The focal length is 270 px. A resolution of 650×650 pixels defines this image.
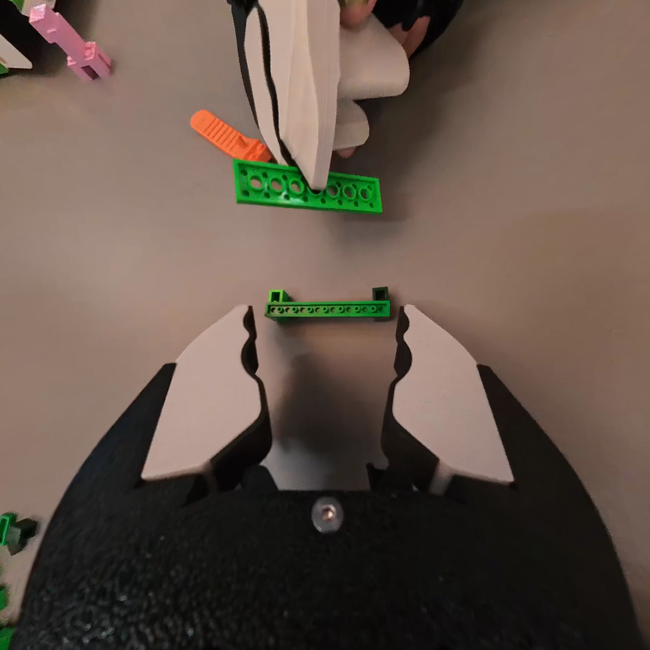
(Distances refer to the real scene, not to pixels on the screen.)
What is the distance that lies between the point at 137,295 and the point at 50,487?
0.126 meters

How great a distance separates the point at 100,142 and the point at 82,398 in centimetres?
18.9

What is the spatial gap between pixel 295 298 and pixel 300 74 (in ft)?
0.314

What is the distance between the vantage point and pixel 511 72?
0.514 ft

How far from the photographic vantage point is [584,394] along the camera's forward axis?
0.124 meters

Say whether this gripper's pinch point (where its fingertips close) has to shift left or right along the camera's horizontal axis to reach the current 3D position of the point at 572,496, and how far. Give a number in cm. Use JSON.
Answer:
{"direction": "right", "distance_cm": 5.0}

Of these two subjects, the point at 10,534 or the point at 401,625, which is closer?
the point at 401,625

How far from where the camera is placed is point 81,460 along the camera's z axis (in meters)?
0.164

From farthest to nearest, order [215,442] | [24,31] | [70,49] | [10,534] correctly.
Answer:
[24,31] > [70,49] > [10,534] > [215,442]

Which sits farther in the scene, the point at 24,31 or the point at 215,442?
the point at 24,31

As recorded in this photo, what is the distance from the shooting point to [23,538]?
0.157 metres

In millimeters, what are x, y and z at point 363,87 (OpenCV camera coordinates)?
(15, -92, 106)

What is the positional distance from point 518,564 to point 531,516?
13 millimetres

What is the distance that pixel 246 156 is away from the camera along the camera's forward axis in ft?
0.548

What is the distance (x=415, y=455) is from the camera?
67 millimetres

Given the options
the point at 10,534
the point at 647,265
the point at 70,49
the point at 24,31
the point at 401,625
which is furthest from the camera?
the point at 24,31

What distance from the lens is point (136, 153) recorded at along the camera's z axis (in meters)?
0.199

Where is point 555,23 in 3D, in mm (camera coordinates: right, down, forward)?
(132, -173, 157)

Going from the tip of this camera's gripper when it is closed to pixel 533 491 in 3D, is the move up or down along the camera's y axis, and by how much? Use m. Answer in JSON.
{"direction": "down", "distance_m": 0.044}

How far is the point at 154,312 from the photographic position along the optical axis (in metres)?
0.173

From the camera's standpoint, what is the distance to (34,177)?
0.214 meters

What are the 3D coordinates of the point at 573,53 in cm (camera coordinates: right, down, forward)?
(13.8, -15.1, 15.2)

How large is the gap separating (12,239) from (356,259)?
26.1cm

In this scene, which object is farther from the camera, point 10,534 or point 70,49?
point 70,49

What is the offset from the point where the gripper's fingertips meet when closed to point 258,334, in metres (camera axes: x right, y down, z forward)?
(-0.039, 0.015, 0.014)

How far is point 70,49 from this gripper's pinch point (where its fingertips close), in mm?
274

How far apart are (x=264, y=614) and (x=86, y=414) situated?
19.1cm
